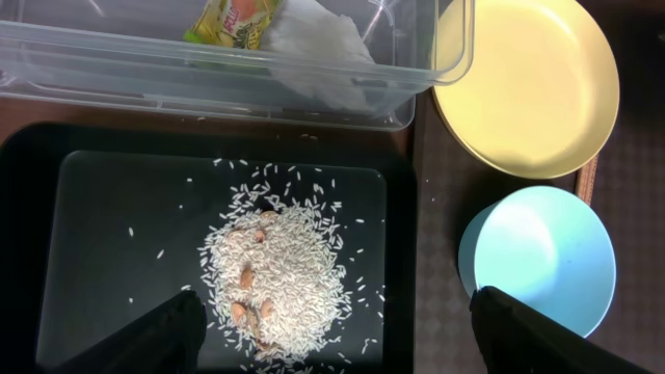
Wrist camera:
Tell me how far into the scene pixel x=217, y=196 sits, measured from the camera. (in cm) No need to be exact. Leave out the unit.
26
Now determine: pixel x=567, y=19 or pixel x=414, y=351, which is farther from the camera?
pixel x=567, y=19
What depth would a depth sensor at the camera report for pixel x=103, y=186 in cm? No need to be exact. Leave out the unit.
25
